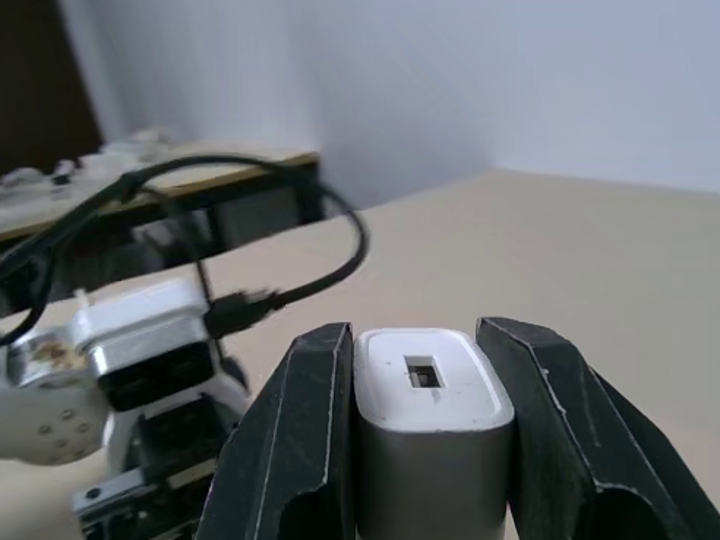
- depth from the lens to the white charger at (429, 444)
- 7.3 cm
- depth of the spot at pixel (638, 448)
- 6.2 cm
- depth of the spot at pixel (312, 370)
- 7.5 cm
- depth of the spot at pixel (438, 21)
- 95.9 cm
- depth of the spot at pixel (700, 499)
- 5.9 cm
